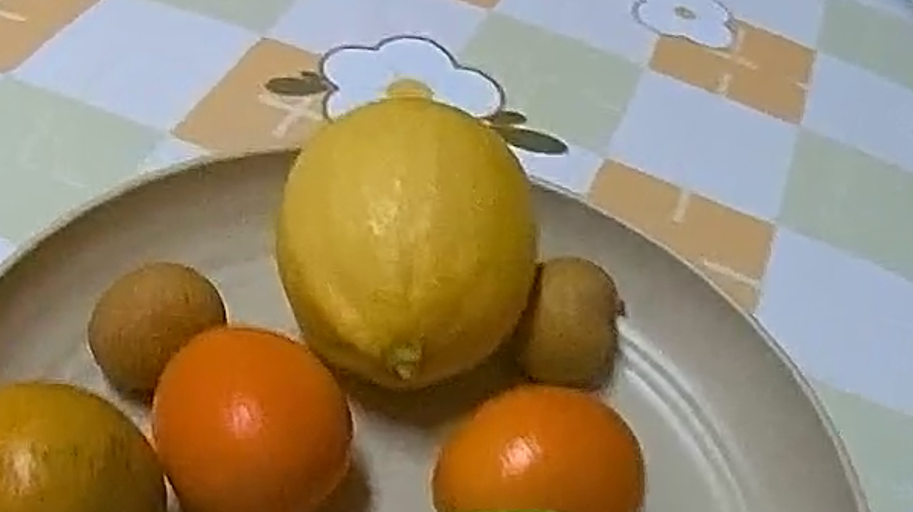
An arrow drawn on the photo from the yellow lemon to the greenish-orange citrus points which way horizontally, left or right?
left
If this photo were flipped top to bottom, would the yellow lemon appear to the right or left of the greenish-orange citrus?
right
